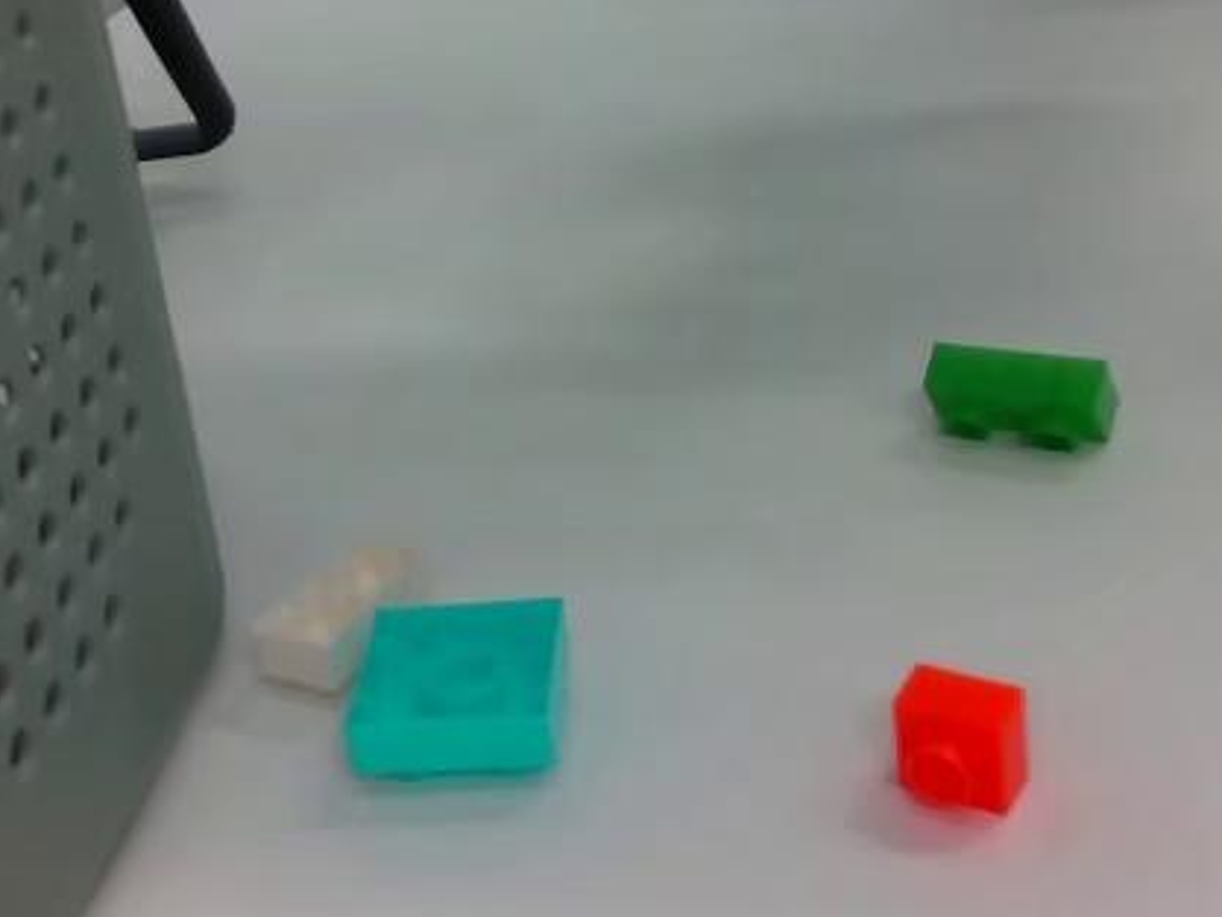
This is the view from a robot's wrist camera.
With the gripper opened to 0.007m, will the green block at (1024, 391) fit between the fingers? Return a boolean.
false
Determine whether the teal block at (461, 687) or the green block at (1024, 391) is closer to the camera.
the teal block
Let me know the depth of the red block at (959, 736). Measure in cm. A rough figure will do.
25cm
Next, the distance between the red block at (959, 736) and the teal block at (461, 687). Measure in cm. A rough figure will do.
8cm
